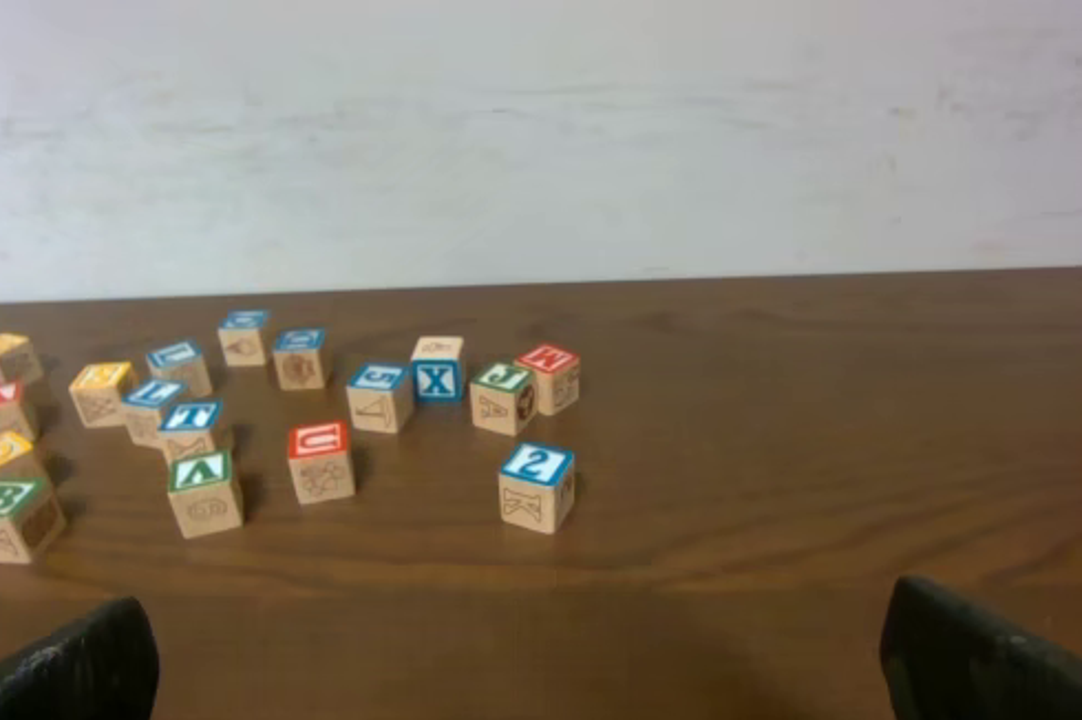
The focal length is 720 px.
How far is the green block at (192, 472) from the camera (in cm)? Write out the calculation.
True size ≈ 2.9 cm
Endpoints: (170, 477), (230, 464)
Size in pixels = √((230 − 170)² + (477 − 464)²) = 61 px
Distance from the camera = focal length × true size / size in pixels = 720 × 2.9 / 61 = 34.2 cm
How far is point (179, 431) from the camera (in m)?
0.391
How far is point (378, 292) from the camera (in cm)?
61.8
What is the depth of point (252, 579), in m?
0.336
